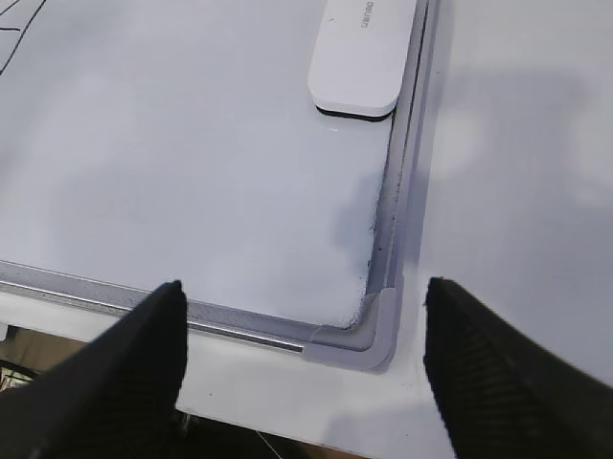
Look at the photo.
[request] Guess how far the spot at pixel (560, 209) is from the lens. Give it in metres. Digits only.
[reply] 0.293
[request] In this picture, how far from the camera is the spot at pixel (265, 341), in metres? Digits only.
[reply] 0.259
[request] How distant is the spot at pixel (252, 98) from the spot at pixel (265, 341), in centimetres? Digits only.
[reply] 17.2
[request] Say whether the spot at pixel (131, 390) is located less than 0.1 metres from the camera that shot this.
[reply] Yes.
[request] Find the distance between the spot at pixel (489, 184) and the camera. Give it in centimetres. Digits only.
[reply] 30.3
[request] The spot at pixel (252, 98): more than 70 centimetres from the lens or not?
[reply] No.
